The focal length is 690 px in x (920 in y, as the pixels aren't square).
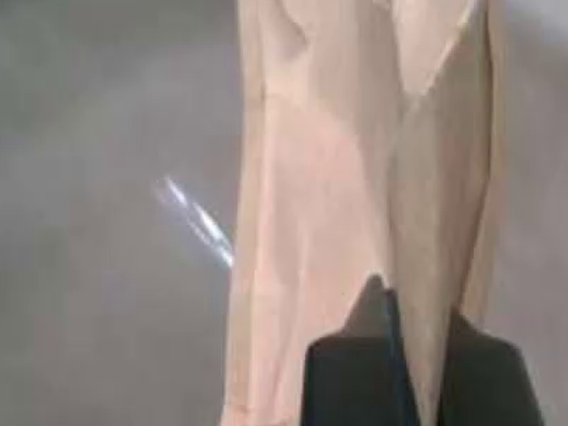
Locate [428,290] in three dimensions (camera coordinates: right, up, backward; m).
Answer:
(0.024, -0.010, -0.111)

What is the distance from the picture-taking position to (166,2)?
846 mm

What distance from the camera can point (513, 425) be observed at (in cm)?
10.1

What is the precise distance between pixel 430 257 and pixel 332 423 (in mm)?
26

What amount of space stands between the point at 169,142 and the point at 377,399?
22.91 inches

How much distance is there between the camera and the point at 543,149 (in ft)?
2.04

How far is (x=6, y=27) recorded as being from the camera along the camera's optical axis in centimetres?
81.4

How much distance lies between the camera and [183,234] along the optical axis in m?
0.59

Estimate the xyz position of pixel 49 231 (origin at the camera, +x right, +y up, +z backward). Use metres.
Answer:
(-0.194, -0.014, -0.598)

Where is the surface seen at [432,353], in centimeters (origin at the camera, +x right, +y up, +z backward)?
(2.4, -1.7, -10.9)

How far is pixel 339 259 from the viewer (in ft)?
0.52

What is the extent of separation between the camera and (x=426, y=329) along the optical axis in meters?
0.11

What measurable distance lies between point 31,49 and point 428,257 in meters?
0.74

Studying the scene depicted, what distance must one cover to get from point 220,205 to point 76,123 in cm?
17.4

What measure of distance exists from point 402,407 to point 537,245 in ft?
1.56

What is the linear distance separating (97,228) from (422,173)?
0.52 m

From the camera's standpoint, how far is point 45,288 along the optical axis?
1.825 feet

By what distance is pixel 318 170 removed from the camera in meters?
0.17
